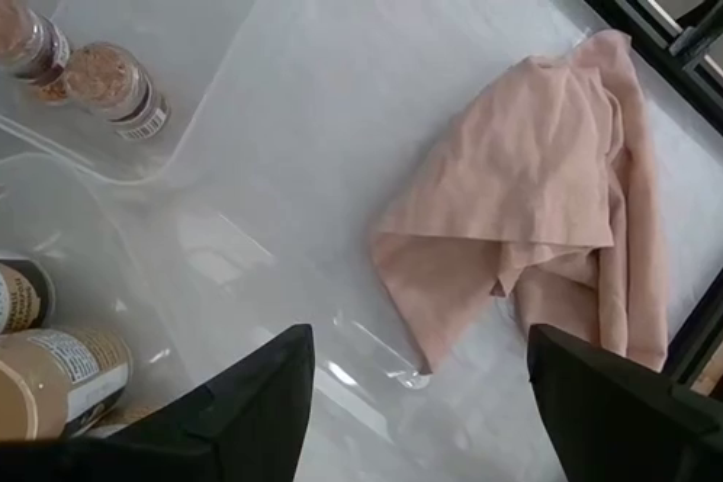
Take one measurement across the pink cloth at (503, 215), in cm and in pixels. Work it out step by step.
Actual size ≈ 18.2 cm
Edges: (373, 231), (655, 197)
Apparent size = √((655 - 373)² + (231 - 197)²) = 284 px
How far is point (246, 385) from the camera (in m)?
0.074
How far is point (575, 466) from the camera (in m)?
0.086
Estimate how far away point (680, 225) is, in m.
0.357
